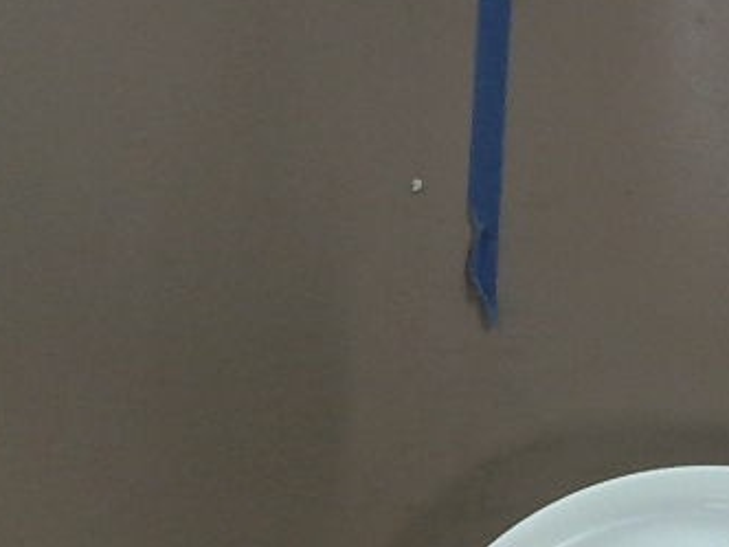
<question>Tell me how far into the scene the spot at pixel (137,260) sits, measured from the camera.</question>
<answer>The z-distance from the camera to the spot at pixel (137,260) is 30.2 centimetres.</answer>
<question>Tell me how far into the scene the spot at pixel (692,499) sits, measured from the camera.</question>
<answer>The z-distance from the camera to the spot at pixel (692,499) is 26.4 centimetres.</answer>
<question>Tell me how far into the scene the spot at pixel (91,332) sits, measured from the camera.</question>
<answer>The z-distance from the camera to the spot at pixel (91,332) is 29.9 centimetres.</answer>
<question>Tell me how far into the scene the spot at pixel (29,168) sits, measured from the camera.</question>
<answer>The z-distance from the camera to the spot at pixel (29,168) is 31.0 centimetres.</answer>
